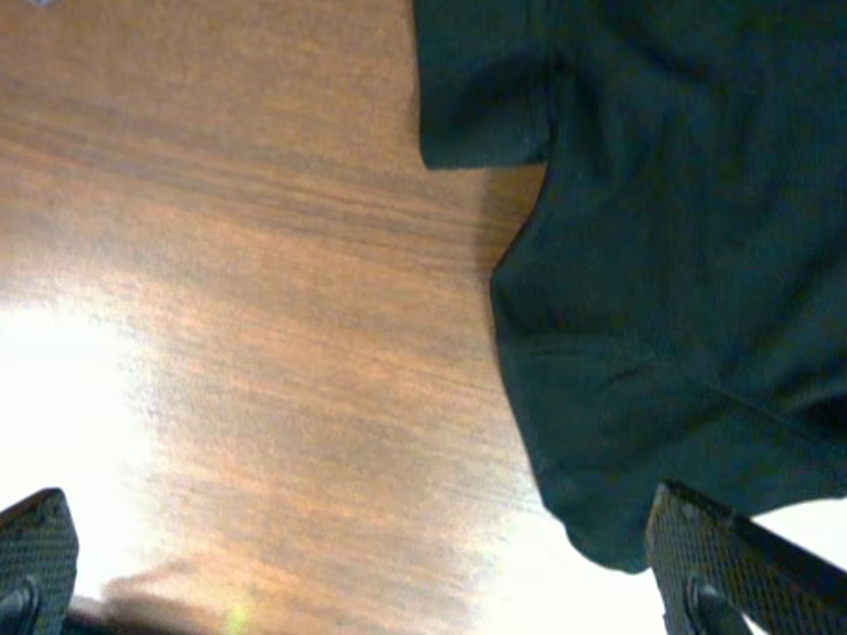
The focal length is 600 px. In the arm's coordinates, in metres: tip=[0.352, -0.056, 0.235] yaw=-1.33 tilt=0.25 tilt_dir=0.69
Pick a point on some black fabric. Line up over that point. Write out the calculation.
Black fabric: at (720, 285)
Where the gripper would land: (413, 267)
Gap right in the picture ≈ 0.164 m
Gap up in the picture ≈ -0.004 m
Picture right, in the arm's axes = (cos(yaw), sin(yaw)) = (cos(-1.33), sin(-1.33)) = (0.238, -0.971)
Picture up, in the arm's axes = (-sin(yaw), cos(yaw)) = (0.971, 0.238)
Move = gap right × picture right + gap up × picture up = 0.164 × (0.238, -0.971) + (-0.004) × (0.971, 0.238) = (0.035, -0.160) m
New position = tip + move = (0.352, -0.056) + (0.035, -0.160) = (0.387, -0.216) m
Distance to move = √(0.035² + (-0.160)²) = 0.164 m
Lined up already (within 0.02 m)? 0.164 ≥ 0.02, so no
